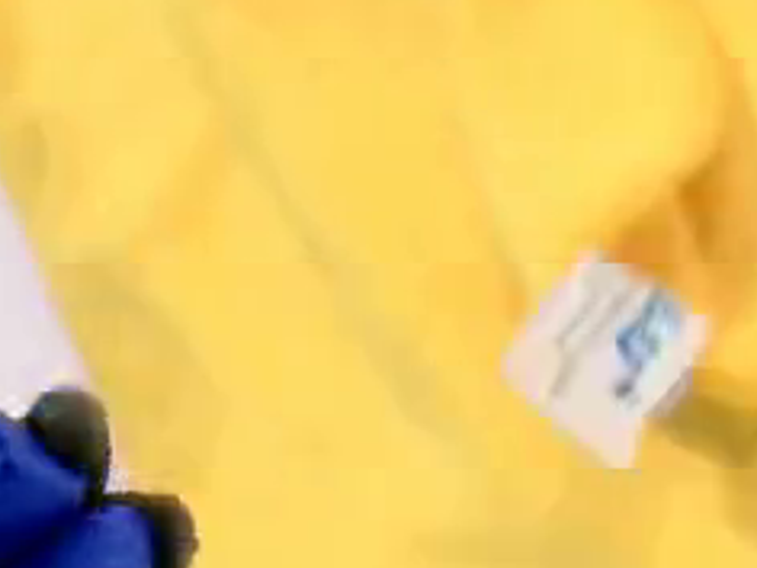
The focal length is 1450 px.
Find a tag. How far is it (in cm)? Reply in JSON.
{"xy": [604, 357], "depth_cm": 25.2}
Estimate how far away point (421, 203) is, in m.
0.286
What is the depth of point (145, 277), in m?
0.329
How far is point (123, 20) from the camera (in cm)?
34.7
